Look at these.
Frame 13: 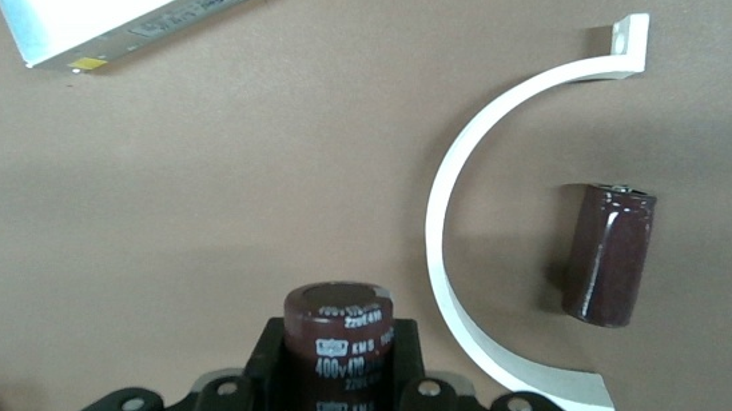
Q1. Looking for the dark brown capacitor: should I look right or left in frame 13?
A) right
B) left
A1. A)

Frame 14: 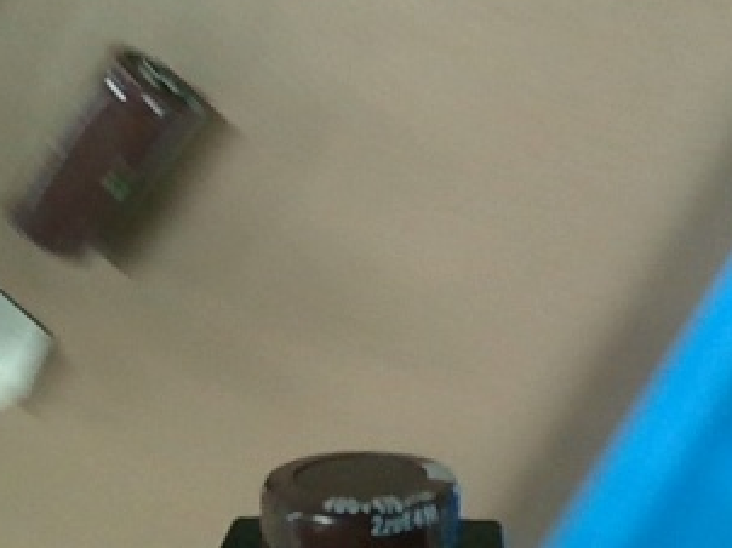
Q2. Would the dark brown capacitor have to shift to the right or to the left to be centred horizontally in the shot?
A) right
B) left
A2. A)

